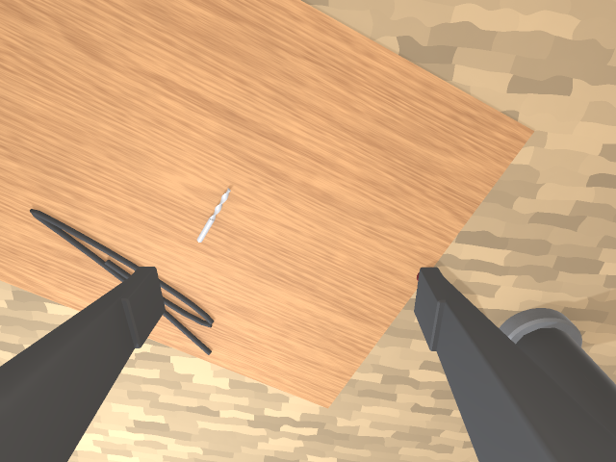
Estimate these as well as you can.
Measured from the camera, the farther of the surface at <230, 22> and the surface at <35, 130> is the surface at <35, 130>.
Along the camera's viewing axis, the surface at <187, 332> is 17.3 inches out.
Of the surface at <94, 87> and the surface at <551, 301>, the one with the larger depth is the surface at <551, 301>.
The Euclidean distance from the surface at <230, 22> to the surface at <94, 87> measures 5.8 inches.
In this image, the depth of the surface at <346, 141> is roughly 13.2 inches.
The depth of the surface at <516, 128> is 12.7 inches.
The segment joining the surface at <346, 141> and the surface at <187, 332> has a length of 12.2 inches.
